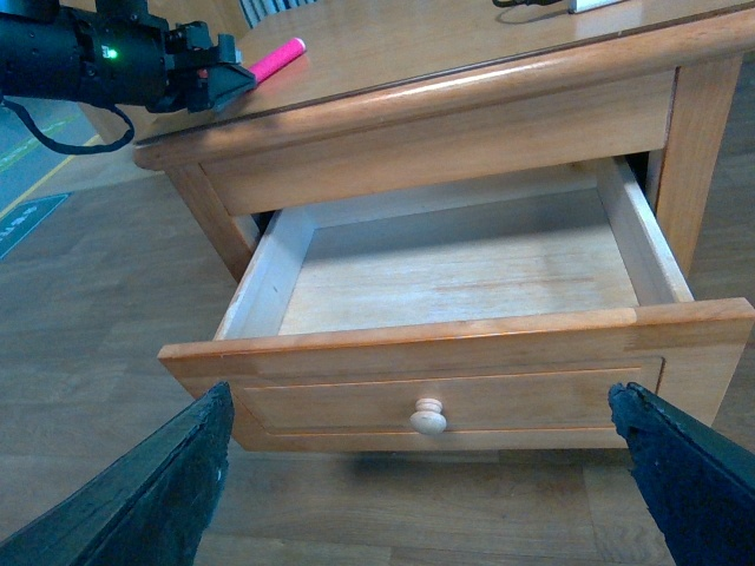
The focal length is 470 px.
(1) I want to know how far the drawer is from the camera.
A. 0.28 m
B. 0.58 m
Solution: A. 0.28 m
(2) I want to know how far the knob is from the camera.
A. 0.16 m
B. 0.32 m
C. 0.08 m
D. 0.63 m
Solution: B. 0.32 m
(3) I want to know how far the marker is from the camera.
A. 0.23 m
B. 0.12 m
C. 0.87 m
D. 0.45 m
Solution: D. 0.45 m
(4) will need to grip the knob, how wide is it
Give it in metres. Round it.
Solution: 0.02 m
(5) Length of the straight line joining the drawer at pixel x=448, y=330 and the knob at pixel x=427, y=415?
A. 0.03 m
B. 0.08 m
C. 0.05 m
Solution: B. 0.08 m
